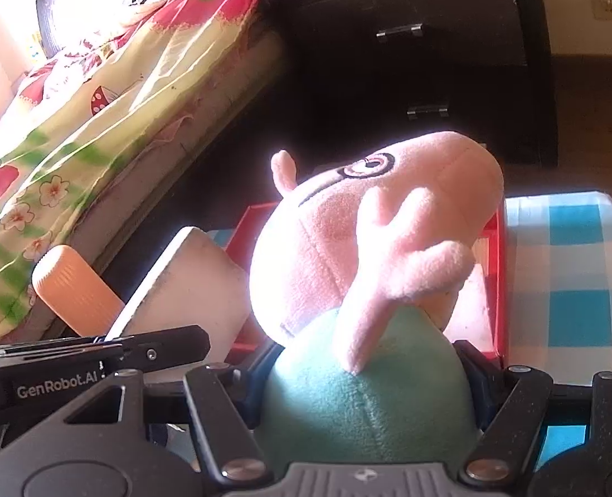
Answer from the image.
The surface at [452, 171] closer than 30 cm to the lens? yes
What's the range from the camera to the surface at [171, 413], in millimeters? 87 mm
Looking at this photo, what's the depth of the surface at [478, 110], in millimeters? 755 mm
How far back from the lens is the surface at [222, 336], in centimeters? 22.4 cm
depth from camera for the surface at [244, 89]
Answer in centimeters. 77.7 cm
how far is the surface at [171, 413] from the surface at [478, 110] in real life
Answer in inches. 32.6 in
